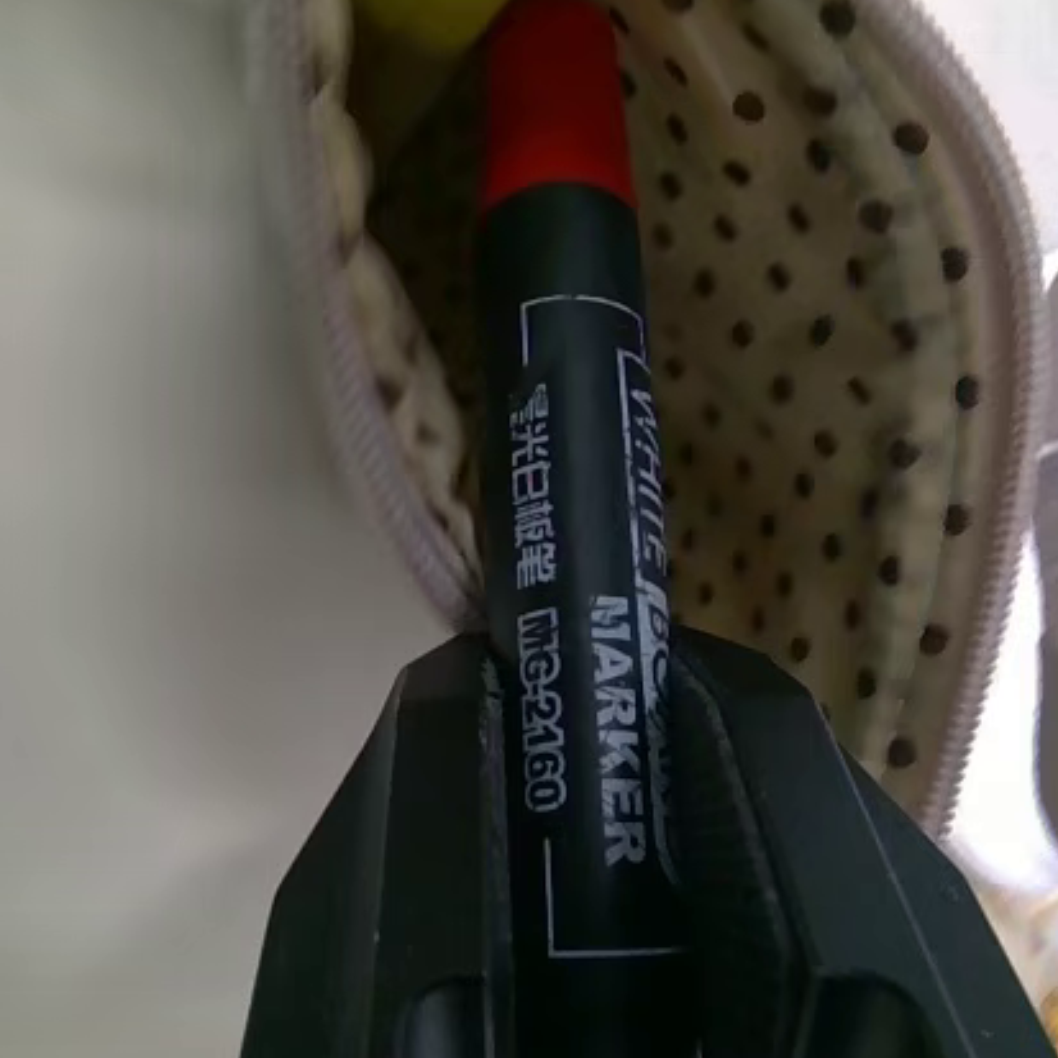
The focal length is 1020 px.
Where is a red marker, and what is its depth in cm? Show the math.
Pixel: (564, 495)
Edge pixels: (488, 610), (667, 599)
Span in the image = sqrt((667 - 488)^2 + (610 - 599)^2) = 179 px
Actual span: about 1.7 cm
Depth = focal length * actual span / span in the image = 1020 * 1.7 / 179 = 9.7 cm
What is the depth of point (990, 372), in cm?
11.1
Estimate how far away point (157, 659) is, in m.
0.16
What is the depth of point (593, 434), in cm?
9.8
